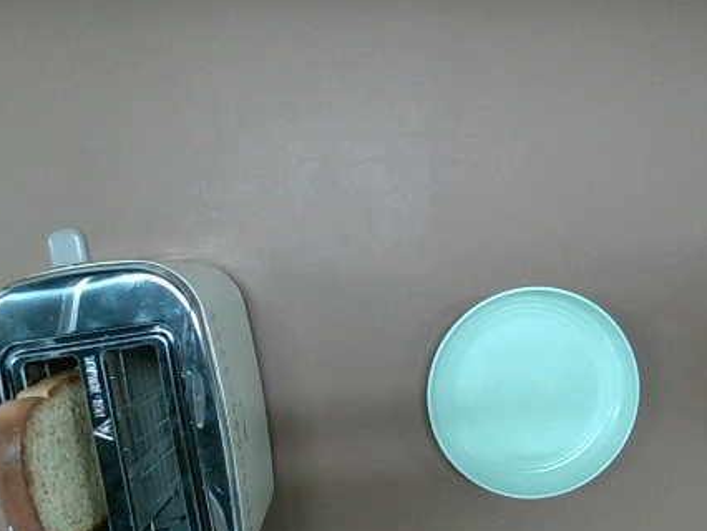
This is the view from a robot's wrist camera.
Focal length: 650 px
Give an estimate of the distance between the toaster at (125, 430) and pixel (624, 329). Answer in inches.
17.7 in

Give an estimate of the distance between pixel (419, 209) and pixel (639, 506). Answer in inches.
14.2 in

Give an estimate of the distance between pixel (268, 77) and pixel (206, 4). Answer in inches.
3.3 in

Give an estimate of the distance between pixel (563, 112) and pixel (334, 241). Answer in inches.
9.6 in

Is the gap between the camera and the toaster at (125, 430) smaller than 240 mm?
no

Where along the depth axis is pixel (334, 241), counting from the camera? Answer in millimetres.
602 mm

